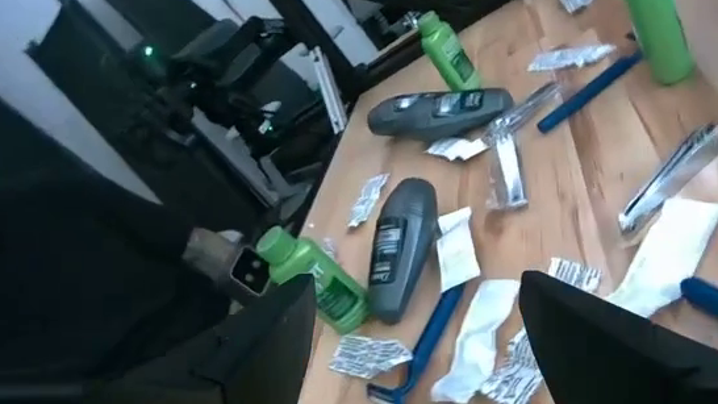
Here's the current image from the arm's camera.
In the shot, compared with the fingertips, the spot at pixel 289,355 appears lower.
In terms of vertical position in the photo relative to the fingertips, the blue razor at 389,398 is further down.
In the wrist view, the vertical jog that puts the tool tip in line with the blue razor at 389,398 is 12.8 centimeters down.
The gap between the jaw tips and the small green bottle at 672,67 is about 27.9 centimeters.
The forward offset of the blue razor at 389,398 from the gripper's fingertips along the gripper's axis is 9.5 centimeters.
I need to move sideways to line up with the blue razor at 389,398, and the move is 0.8 centimeters left.
